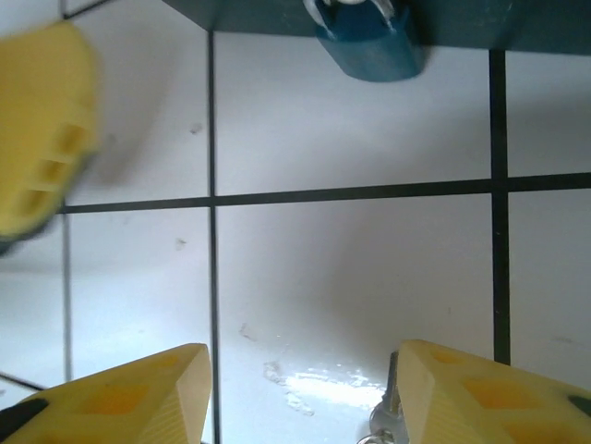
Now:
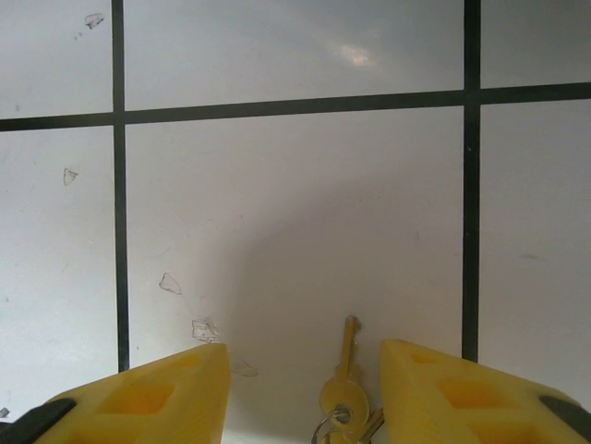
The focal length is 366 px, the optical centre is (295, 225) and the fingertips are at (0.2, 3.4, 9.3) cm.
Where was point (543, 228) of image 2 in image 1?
[575, 312]
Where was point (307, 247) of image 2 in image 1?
[355, 311]
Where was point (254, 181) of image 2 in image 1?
[312, 254]
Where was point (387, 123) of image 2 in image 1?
[422, 208]
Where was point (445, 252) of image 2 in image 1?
[476, 328]
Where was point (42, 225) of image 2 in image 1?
[163, 280]
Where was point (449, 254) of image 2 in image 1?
[480, 330]
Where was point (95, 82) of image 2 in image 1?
[195, 174]
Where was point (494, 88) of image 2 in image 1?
[518, 177]
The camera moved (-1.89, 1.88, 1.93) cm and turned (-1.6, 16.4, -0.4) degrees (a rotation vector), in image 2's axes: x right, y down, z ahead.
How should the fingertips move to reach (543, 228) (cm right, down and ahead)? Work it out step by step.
Match in image 1: (575, 312)
Lens distortion: small
Corrected for the turn = (575, 312) rotated by (1.6, -16.4, 0.4) degrees = (434, 290)
Shift in x = 434 - 543 = -109 px
Pixels from centre = 434 - 295 = 139 px
Depth = (focal length * move right - pixels from centre * move ahead) / shift = (366 * (-1.89) - 139 * 1.93) / (-109) = (-691.74 - 268.27) / (-109) = -960.01 / (-109) = 8.8 cm
Right of the camera = (x - centre x) * depth / focal length = (543 - 295) * 8.8 / 366 = 6.0 cm
Down from the camera = (y - centre y) * depth / focal length = (228 - 225) * 8.8 / 366 = 0.1 cm
Offset = (right, down, depth) - fingertips = (6.0, 0.1, 8.8) - (0.2, 3.4, 9.3) = (5.8, -3.3, -0.5) cm
Between the fingers? no
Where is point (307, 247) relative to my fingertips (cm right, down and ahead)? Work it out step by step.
Match in image 1: (355, 311)
Lens distortion: small
Corrected for the turn = (355, 311) rotated by (1.6, -16.4, 0.4) degrees = (249, 300)
Shift in x = 249 - 307 = -58 px
Pixels from centre = 249 - 295 = -46 px
Depth = (focal length * move right - pixels from centre * move ahead) / shift = (366 * (-1.89) - (-46) * 1.93) / (-58) = (-691.74 - (-88.78)) / (-58) = -602.96 / (-58) = 10.4 cm
Right of the camera = (x - centre x) * depth / focal length = (307 - 295) * 10.4 / 366 = 0.3 cm
Down from the camera = (y - centre y) * depth / focal length = (247 - 225) * 10.4 / 366 = 0.6 cm
Offset = (right, down, depth) - fingertips = (0.3, 0.6, 10.4) - (0.2, 3.4, 9.3) = (0.1, -2.8, 1.1) cm
Between the fingers? no
